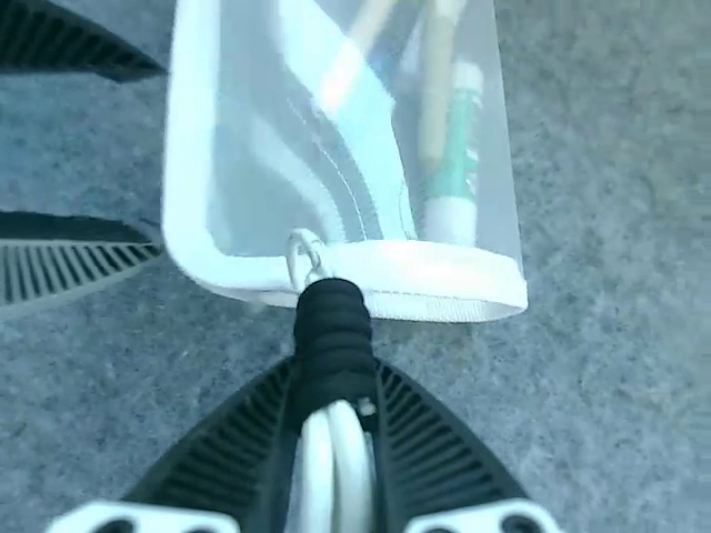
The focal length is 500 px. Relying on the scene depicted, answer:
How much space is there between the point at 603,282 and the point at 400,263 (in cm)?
10.9

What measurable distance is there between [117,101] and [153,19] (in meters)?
0.04

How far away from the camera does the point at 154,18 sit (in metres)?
0.23

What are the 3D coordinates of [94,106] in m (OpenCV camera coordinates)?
(-0.117, -0.069, 0.214)

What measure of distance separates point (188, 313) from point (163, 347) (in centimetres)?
1.5

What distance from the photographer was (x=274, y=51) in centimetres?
21.9

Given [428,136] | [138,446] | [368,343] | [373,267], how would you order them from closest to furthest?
[368,343] < [373,267] < [138,446] < [428,136]

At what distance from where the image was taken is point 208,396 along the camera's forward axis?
0.609ft

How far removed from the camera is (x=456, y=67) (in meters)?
0.23

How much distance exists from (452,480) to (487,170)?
0.16 m

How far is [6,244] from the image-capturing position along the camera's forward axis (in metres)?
0.13

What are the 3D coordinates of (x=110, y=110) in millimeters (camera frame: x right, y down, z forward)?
(-110, -67, 214)

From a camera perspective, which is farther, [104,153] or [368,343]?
[104,153]

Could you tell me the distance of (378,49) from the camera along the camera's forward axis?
0.23 metres

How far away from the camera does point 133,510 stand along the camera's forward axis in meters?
0.07

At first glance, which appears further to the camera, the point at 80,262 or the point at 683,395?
the point at 683,395

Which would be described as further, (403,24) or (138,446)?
(403,24)

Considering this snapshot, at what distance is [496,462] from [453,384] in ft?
0.35

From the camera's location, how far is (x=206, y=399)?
185mm

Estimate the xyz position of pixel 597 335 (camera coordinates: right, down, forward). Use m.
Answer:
(0.091, 0.028, 0.202)

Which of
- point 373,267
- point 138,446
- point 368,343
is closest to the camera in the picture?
point 368,343

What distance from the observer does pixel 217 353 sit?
19.0cm

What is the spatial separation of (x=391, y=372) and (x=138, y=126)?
16.5cm
